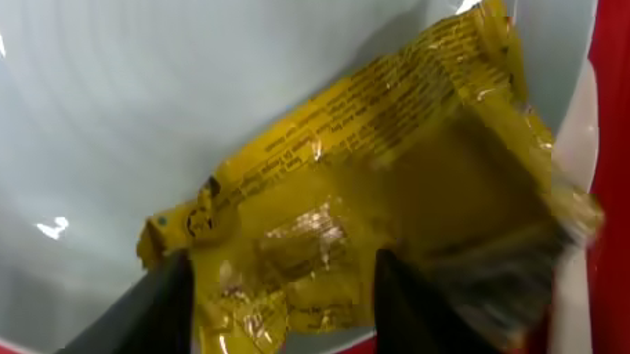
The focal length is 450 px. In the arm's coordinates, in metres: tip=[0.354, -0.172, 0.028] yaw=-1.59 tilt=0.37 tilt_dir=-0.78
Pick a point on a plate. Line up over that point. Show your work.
Plate: pixel (122, 43)
Going straight down, the gripper lands at: (278, 262)
Gap right in the picture: about -0.032 m
Gap up in the picture: about 0.046 m
Picture right, in the arm's axes = (cos(yaw), sin(yaw)) = (cos(-1.59), sin(-1.59)) = (-0.019, -1.000)
Picture up, in the arm's axes = (-sin(yaw), cos(yaw)) = (1.000, -0.019)
Move = gap right * picture right + gap up * picture up = -0.032 * (-0.019, -1.000) + 0.046 * (1.000, -0.019) = (0.047, 0.031) m
New position = tip + move = (0.354, -0.172) + (0.047, 0.031) = (0.401, -0.141) m
Length of the move = sqrt(0.047^2 + 0.031^2) = 0.056 m
Lined up before moving (within 0.02 m)? 0.056 >= 0.02, so no
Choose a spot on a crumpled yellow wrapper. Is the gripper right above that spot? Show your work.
Crumpled yellow wrapper: pixel (376, 158)
Going straight down, the gripper lands at: (278, 262)
Gap right in the picture: about 0.024 m
Gap up in the picture: about 0.021 m
Picture right, in the arm's axes = (cos(yaw), sin(yaw)) = (cos(-1.59), sin(-1.59)) = (-0.019, -1.000)
Picture up, in the arm's axes = (-sin(yaw), cos(yaw)) = (1.000, -0.019)
Move = gap right * picture right + gap up * picture up = 0.024 * (-0.019, -1.000) + 0.021 * (1.000, -0.019) = (0.021, -0.024) m
New position = tip + move = (0.354, -0.172) + (0.021, -0.024) = (0.375, -0.196) m
Length of the move = sqrt(0.021^2 + (-0.024)^2) = 0.032 m
Lined up (within 0.02 m)? 0.032 >= 0.02, so no
